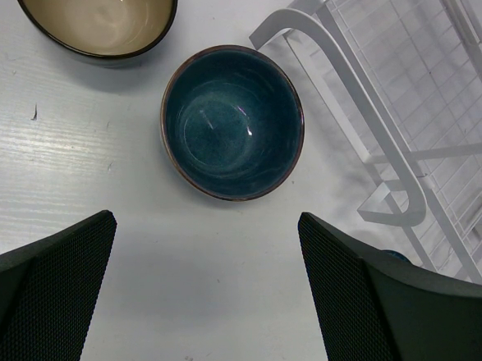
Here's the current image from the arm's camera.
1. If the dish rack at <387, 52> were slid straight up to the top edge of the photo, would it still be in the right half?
yes
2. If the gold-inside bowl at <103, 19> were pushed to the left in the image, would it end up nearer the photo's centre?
no
